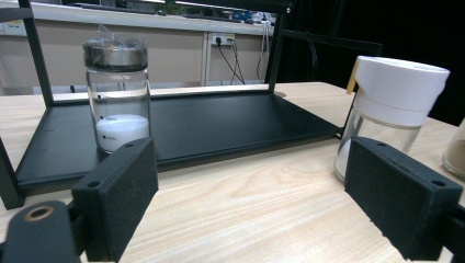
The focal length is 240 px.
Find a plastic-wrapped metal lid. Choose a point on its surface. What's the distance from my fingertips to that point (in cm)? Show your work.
Where the fingertips would meet: at (252, 147), depth ≈ 11.4 cm
Plastic-wrapped metal lid: at (112, 55), depth ≈ 20.5 cm
Ahead = object depth - fingertip depth = 20.5 - 11.4 = 9.1 cm
Right of the fingertips ≈ -11.4 cm
Down from the fingertips ≈ -7.4 cm
Distance = sqrt(ahead^2 + right^2 + down^2) = sqrt(9.1^2 + (-11.4)^2 + (-7.4)^2) = 16.4 cm
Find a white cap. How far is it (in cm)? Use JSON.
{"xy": [400, 84], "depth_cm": 19.2}
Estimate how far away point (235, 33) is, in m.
1.65
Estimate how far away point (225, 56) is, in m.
1.70
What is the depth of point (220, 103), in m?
0.42
